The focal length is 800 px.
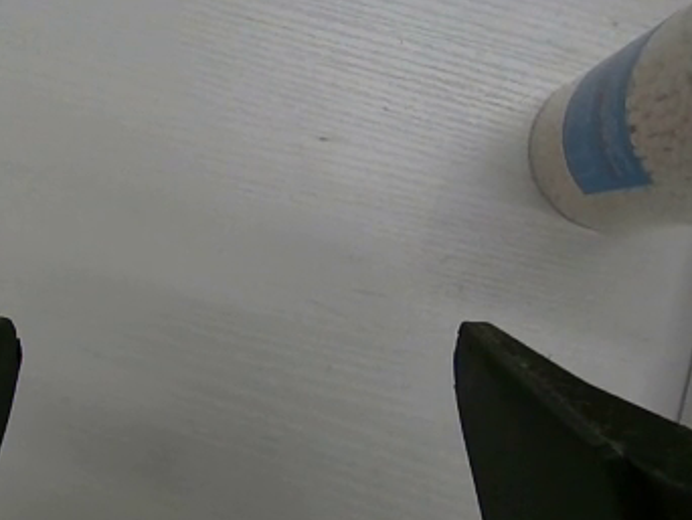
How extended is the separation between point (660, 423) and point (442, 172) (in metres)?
0.21

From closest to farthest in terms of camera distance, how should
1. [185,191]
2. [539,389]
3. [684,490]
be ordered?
1. [684,490]
2. [539,389]
3. [185,191]

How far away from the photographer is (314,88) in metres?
0.30

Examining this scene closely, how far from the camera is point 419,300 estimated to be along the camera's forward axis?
0.30 m

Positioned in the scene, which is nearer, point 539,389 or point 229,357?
point 539,389

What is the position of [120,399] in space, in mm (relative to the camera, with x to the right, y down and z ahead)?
(-86, 53, 296)

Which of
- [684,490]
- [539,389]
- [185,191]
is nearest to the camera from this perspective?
[684,490]

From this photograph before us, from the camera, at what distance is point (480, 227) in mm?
303

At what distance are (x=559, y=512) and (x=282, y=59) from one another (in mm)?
230

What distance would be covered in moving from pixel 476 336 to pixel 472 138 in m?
0.17

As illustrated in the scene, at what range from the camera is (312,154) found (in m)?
0.30

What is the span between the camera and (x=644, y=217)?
0.24 metres

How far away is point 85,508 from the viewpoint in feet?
0.97

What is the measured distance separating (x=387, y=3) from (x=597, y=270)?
12.7 centimetres

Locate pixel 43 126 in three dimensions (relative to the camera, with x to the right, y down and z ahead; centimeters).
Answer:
(-11.6, -5.1, 29.3)

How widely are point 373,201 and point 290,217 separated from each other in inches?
1.24

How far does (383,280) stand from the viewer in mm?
301

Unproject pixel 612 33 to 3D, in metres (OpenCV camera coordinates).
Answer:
(0.098, -0.084, 0.305)

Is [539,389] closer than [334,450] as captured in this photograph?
Yes

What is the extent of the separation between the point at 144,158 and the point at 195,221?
3.1cm

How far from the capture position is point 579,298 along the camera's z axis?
305 mm

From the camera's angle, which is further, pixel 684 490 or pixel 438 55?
pixel 438 55

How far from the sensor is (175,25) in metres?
0.30
